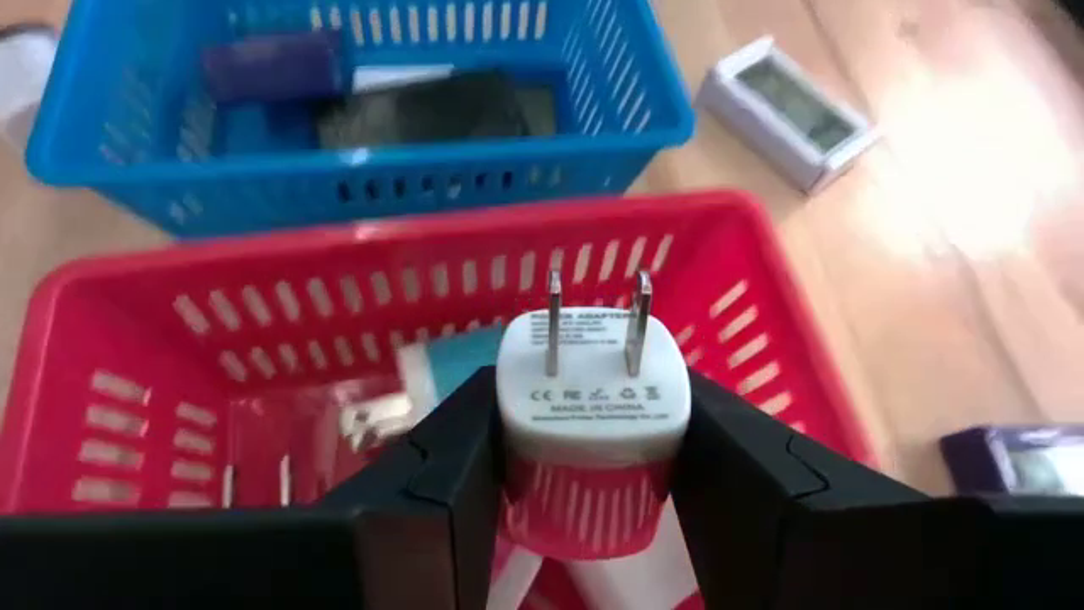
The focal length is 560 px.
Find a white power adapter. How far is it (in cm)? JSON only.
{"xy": [591, 399], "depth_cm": 8.5}
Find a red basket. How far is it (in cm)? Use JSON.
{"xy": [153, 339], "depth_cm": 12.5}
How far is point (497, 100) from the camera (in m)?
0.181
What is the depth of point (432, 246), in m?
0.124
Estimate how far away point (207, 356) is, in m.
0.136
